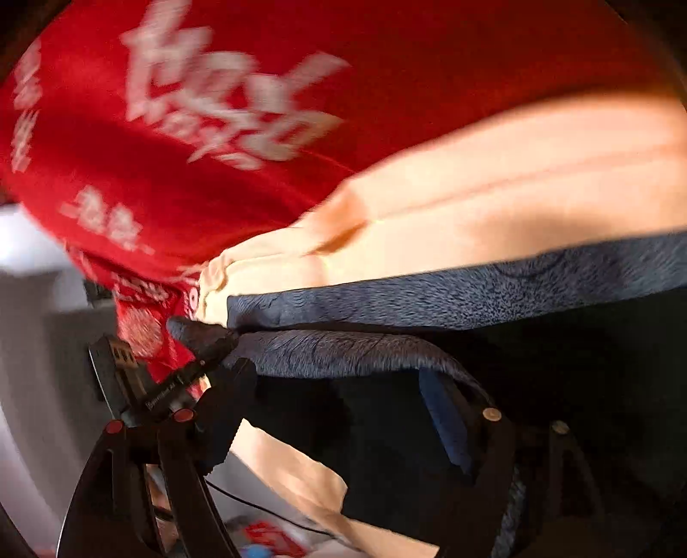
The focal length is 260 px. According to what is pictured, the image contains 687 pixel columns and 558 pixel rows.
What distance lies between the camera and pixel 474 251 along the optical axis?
0.145 meters

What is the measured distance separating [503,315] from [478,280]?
2.6 cm

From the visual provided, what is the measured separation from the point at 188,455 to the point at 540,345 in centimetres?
16.7

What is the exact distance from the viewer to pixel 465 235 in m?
0.148

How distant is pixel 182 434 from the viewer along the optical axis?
0.211 ft

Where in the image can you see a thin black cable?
(266, 510)

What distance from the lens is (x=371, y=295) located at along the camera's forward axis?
0.197 meters

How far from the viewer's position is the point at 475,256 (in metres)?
0.144

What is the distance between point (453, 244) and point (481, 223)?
2.3 centimetres

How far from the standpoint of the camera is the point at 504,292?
0.129 m

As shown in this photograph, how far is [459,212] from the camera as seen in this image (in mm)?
150

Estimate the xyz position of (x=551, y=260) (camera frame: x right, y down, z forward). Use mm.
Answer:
(113, -15, 106)

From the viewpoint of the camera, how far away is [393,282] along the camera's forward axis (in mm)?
184

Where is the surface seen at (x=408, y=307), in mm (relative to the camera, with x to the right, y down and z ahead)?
(49, 12, 176)

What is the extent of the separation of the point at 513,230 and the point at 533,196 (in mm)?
25

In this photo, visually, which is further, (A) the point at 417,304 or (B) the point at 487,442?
(A) the point at 417,304

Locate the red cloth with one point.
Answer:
(171, 129)

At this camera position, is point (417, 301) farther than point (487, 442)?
Yes

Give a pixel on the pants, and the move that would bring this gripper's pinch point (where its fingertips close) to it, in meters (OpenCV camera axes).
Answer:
(515, 172), offset (0.106, -0.107, -0.009)
